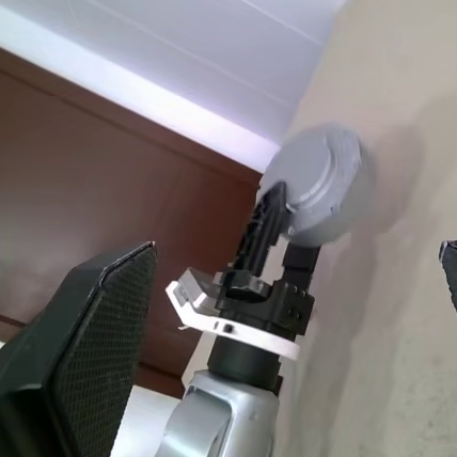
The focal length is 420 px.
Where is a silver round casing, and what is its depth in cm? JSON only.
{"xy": [326, 170], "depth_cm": 27.1}
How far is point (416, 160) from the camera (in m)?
0.326
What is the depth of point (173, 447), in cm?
23.7
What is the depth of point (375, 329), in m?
0.292
